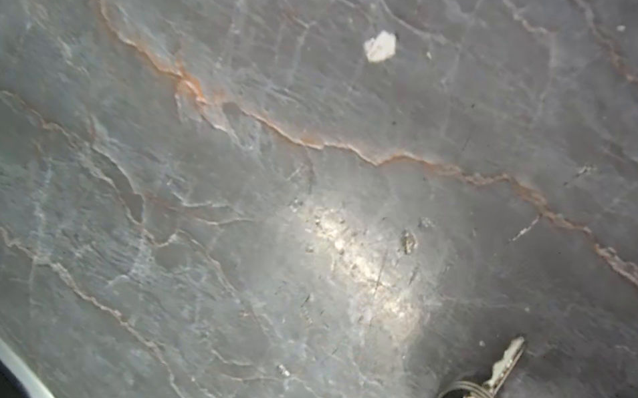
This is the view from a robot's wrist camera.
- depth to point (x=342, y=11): 11.8 centimetres
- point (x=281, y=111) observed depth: 12.8 centimetres
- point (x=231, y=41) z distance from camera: 13.2 centimetres
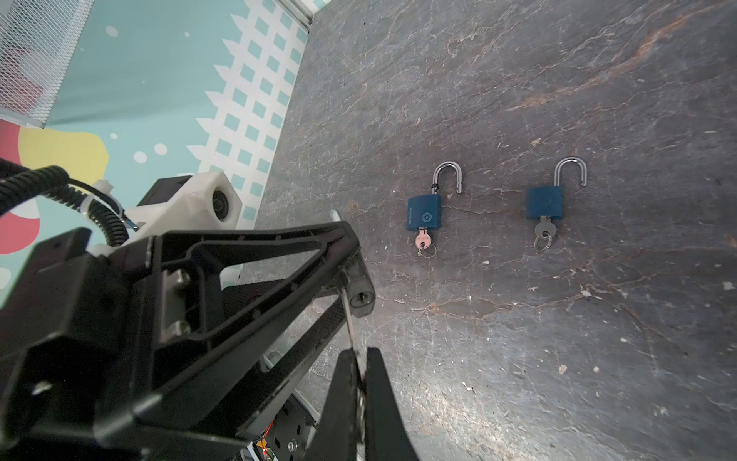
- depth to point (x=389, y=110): 37.5 centimetres
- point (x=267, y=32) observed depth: 62.8 centimetres
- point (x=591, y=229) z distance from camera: 20.2 centimetres
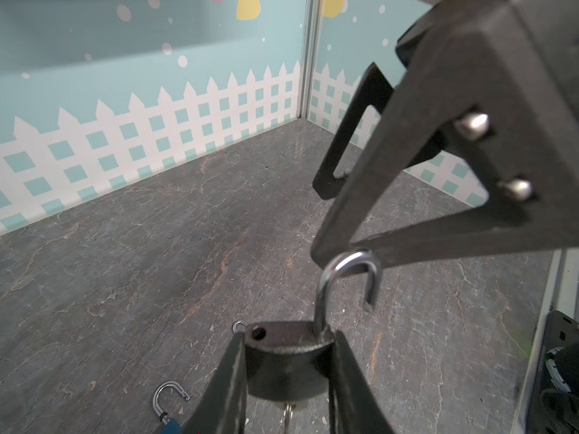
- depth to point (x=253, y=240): 45.5 centimetres
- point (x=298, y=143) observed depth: 70.6 centimetres
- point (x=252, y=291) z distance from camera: 38.6 centimetres
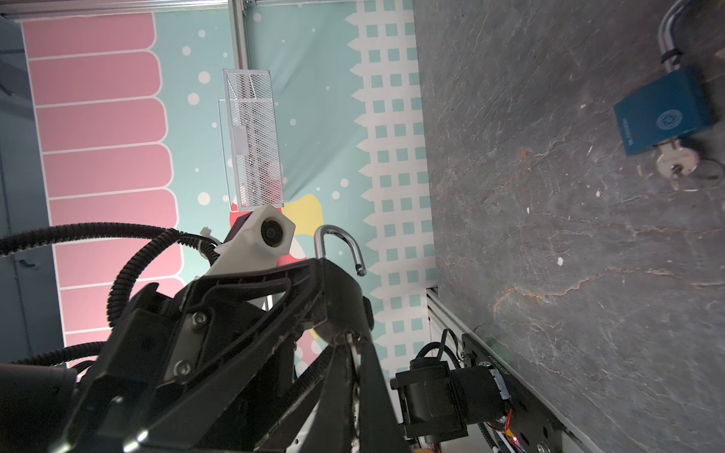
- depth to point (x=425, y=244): 67.1 centimetres
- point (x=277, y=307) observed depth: 9.9 centimetres
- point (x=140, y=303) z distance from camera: 12.3 centimetres
